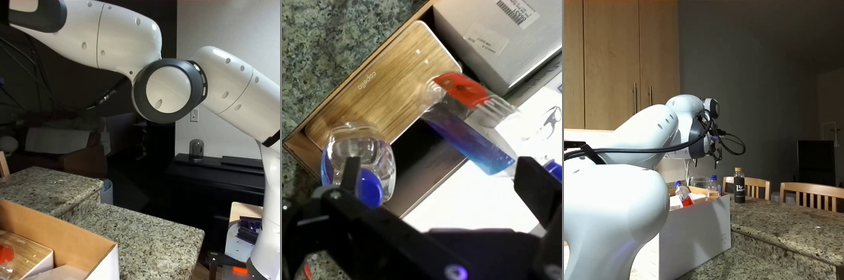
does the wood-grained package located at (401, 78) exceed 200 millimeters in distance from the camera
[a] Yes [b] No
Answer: a
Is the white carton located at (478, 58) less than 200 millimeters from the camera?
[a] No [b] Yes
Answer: a
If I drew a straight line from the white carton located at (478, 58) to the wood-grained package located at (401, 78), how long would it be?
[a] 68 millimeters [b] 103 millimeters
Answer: b
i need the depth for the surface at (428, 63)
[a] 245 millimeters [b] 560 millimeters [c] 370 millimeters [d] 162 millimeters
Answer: c
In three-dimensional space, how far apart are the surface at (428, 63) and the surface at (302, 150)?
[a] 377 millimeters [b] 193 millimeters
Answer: b
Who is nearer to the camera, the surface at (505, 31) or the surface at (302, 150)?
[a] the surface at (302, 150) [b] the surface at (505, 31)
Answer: a
